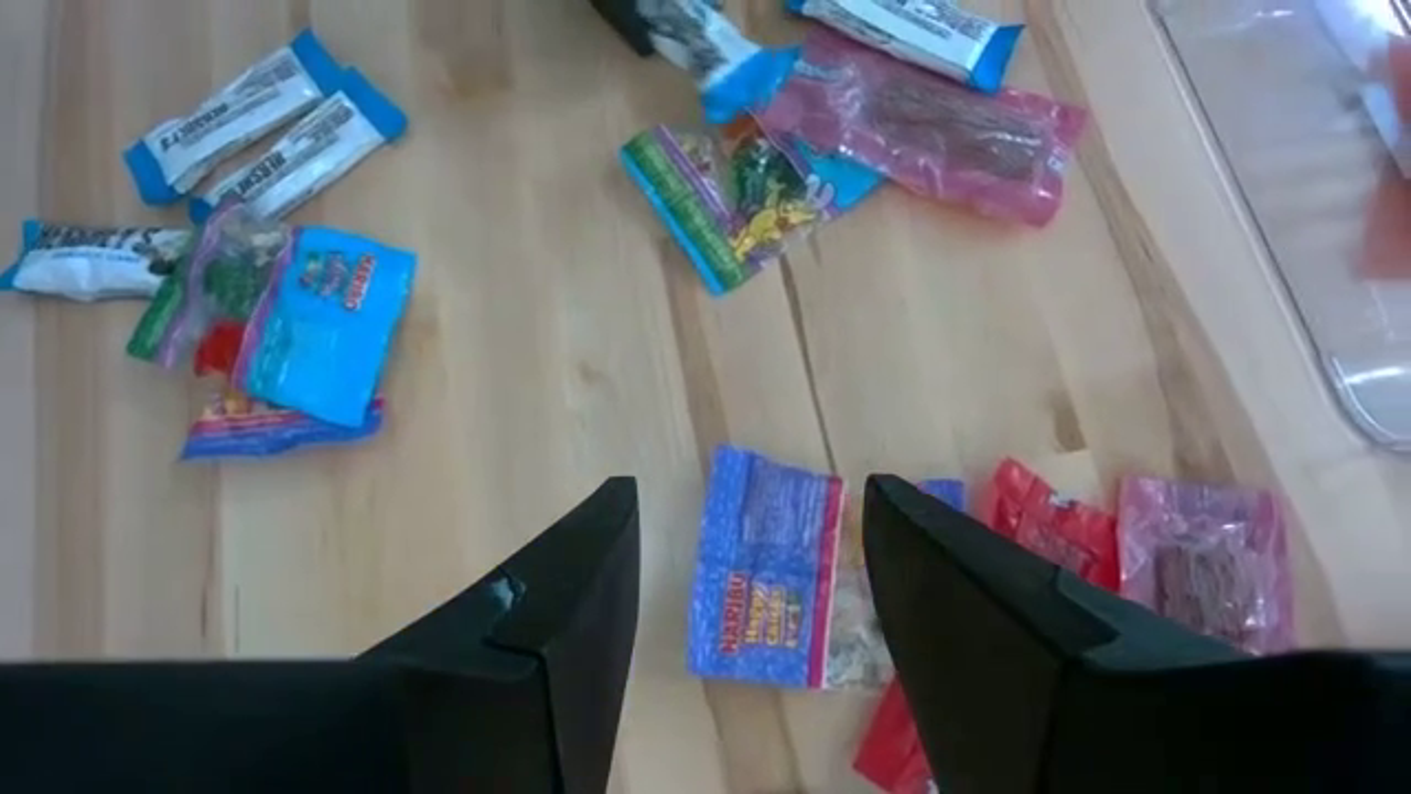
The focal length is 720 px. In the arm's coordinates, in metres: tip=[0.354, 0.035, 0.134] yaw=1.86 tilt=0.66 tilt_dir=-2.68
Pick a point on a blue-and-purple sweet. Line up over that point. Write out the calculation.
Blue-and-purple sweet: at (770, 561)
Spot straight below the gripper: (788, 566)
Gap right in the image: about -0.006 m
Gap up in the image: about 0.002 m
Image right, in the arm's axes = (cos(yaw), sin(yaw)) = (cos(1.86), sin(1.86)) = (-0.285, 0.958)
Image up, in the arm's axes = (-sin(yaw), cos(yaw)) = (-0.958, -0.285)
Move = gap right * image right + gap up * image up = -0.006 * (-0.285, 0.958) + 0.002 * (-0.958, -0.285) = (0.000, -0.006) m
New position = tip + move = (0.354, 0.035) + (0.000, -0.006) = (0.354, 0.029) m
Length of the move = sqrt(0.000^2 + (-0.006)^2) = 0.006 m
Already lined up (within 0.02 m)? 0.006 < 0.02, so yes
